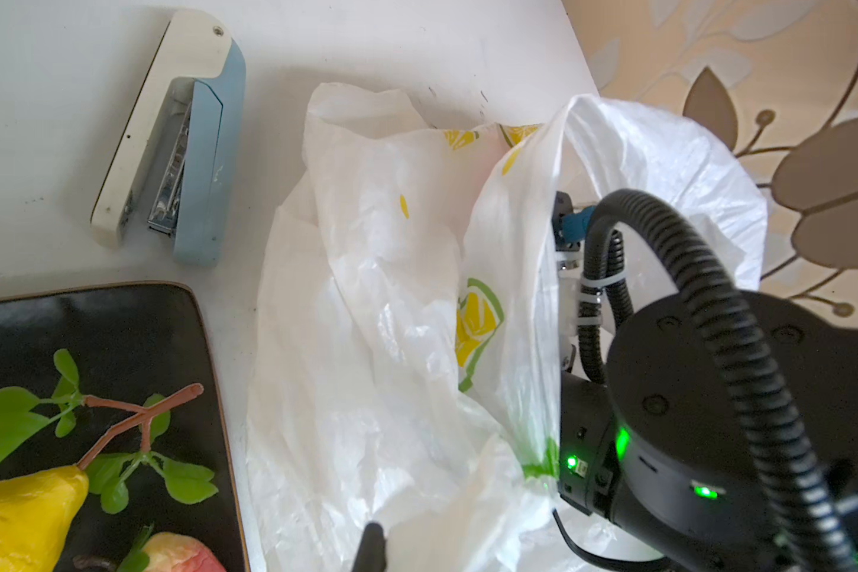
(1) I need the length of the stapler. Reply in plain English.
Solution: The estimate for the length of the stapler is 13.8 cm.
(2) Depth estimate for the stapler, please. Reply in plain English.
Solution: The z-distance from the camera to the stapler is 23.9 cm.
